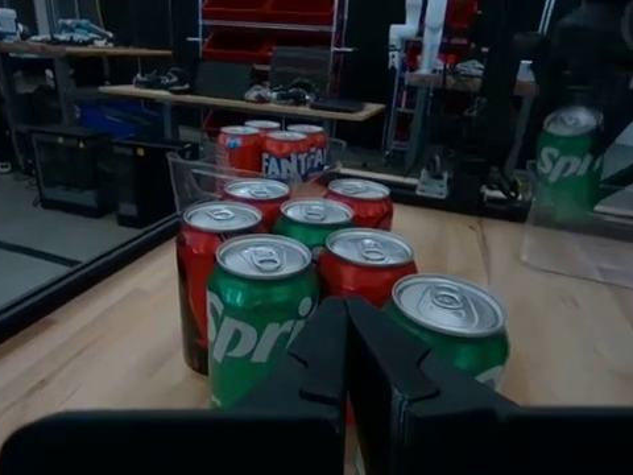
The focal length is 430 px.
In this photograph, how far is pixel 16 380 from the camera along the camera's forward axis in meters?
0.304

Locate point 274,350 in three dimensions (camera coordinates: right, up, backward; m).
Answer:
(-0.023, -0.062, -0.232)

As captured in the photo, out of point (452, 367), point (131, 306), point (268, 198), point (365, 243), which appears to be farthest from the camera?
point (131, 306)

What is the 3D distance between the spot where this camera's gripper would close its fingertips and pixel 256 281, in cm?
12.2

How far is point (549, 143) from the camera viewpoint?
18.72 inches

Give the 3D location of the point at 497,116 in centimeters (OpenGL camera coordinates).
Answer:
(27.3, 18.2, -65.5)

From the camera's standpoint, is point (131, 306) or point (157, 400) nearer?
point (157, 400)

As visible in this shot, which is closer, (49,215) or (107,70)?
(49,215)

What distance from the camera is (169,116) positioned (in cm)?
326.4

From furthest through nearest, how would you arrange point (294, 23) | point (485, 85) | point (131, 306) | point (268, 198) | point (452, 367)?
point (294, 23) → point (485, 85) → point (131, 306) → point (268, 198) → point (452, 367)

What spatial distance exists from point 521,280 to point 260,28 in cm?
355.1

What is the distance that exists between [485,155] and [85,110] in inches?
140.70

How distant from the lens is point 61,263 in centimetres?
220.3

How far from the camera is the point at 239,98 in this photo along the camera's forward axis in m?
2.877

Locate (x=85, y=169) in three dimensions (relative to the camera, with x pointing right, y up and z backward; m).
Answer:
(-1.552, 0.455, -2.796)

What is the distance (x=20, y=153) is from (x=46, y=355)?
152.62 inches

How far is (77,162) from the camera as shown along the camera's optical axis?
280.1 cm

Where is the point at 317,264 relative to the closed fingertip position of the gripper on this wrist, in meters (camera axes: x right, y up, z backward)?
(-0.006, 0.003, -0.159)

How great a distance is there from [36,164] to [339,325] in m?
3.504

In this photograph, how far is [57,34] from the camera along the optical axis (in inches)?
143.11

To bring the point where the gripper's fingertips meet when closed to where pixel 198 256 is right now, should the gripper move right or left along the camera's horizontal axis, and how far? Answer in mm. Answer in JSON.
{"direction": "left", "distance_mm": 84}

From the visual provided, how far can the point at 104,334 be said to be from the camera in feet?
1.190

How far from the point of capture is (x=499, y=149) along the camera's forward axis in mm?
675

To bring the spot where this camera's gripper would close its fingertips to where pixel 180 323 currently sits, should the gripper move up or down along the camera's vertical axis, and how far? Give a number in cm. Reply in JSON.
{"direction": "down", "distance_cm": 5.9}

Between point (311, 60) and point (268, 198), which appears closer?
point (268, 198)

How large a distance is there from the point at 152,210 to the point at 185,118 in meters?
1.582

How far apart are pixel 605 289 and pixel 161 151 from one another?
2.578m
